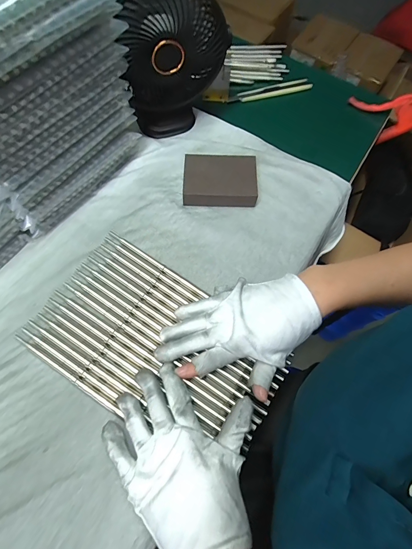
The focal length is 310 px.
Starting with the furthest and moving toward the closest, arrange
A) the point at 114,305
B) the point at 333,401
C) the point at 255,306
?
the point at 114,305
the point at 255,306
the point at 333,401

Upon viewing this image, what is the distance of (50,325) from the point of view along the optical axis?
1.135 ft

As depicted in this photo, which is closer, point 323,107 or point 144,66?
point 144,66

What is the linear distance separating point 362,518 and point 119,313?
0.272m

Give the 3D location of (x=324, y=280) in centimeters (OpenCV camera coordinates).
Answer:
(11.6, 0.6, 30.4)

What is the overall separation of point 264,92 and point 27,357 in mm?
520

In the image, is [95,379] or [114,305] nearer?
[95,379]

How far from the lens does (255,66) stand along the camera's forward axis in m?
0.533

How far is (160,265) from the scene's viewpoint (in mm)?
377

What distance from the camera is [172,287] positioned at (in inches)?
14.34

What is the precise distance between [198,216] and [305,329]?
200 mm

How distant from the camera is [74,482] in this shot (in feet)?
0.931

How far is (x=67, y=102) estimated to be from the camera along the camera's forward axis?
308 millimetres

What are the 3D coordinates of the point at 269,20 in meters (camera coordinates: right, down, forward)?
(0.238, -0.951, 1.162)

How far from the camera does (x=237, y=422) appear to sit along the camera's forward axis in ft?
0.892

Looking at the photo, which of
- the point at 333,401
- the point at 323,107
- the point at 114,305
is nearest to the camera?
the point at 333,401

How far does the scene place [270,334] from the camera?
29.5 cm

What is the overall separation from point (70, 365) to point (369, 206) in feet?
2.119

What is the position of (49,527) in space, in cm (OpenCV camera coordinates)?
(-13.6, 22.1, 27.0)

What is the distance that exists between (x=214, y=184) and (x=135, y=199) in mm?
109

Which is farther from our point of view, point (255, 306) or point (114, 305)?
point (114, 305)

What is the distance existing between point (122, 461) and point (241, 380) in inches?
5.24

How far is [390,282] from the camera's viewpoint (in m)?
0.310
